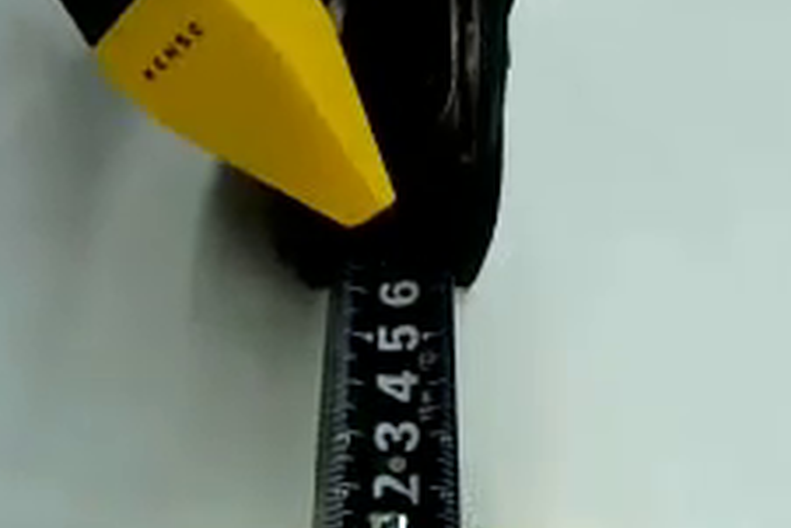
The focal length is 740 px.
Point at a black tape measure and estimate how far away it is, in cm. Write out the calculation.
Location: (386, 389)
Endpoints: (323, 438), (456, 438)
Span in the image = 456 - 323 = 133 px
Real span ≈ 2.2 cm
Depth = focal length * real span / span in the image = 740 * 2.2 / 133 = 12.2 cm
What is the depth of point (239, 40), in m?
0.101
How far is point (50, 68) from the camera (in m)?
0.214
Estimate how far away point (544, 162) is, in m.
0.177
